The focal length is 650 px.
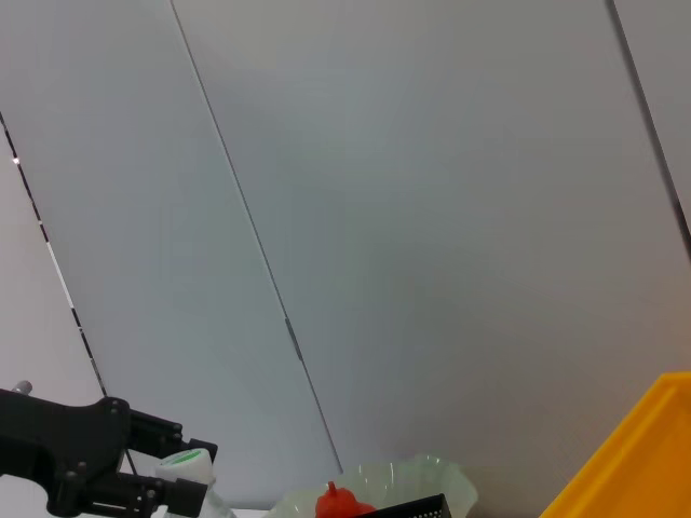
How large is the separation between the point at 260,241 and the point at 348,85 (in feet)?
0.65

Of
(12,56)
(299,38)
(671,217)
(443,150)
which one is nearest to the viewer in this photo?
(671,217)

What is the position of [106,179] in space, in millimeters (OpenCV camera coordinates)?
(-309, -102, 825)

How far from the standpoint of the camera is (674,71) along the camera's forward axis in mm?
403

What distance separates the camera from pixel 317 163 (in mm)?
602

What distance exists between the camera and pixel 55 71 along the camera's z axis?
83.2cm

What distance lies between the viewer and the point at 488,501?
57.0cm

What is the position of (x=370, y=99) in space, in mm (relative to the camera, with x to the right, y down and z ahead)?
(15, -135, 548)

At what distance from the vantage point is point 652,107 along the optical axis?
0.42m

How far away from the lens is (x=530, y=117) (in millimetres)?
466

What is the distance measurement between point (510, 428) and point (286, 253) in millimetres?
272

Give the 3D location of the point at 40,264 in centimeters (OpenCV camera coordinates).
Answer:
(-44.0, 0.6, 93.1)

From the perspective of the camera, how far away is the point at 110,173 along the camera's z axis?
0.81 metres

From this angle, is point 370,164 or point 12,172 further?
point 12,172

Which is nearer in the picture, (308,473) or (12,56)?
(308,473)

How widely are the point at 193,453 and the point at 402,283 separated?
243 millimetres

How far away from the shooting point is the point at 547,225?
0.47m

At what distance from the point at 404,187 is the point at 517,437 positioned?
22.6cm

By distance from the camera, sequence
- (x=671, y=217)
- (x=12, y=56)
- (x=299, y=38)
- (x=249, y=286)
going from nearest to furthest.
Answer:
(x=671, y=217), (x=299, y=38), (x=249, y=286), (x=12, y=56)

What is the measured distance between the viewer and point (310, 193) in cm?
61.9

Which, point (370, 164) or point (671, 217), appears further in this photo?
point (370, 164)

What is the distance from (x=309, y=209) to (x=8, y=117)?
0.56 m

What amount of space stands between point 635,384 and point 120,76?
626mm
